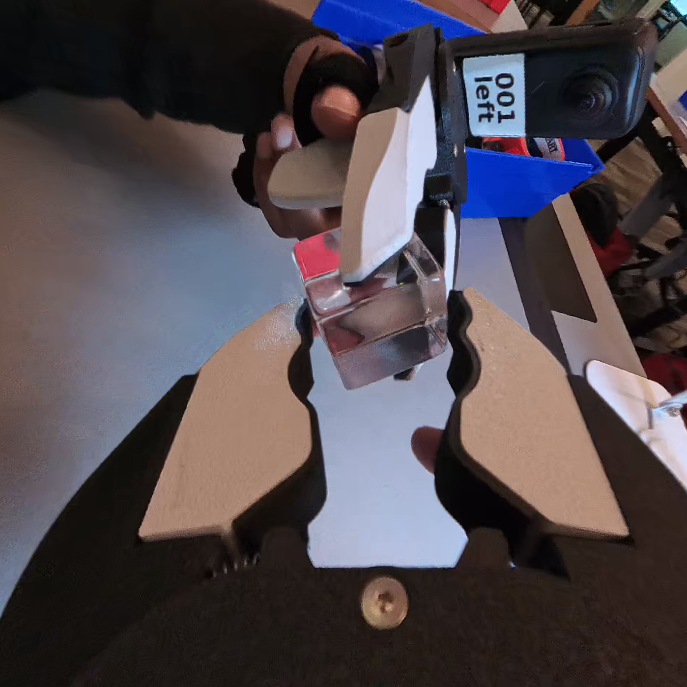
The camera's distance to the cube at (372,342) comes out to 115 mm.
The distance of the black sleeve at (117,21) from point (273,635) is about 278 mm.
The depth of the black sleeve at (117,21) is 210 mm.
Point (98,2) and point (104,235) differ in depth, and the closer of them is point (98,2).
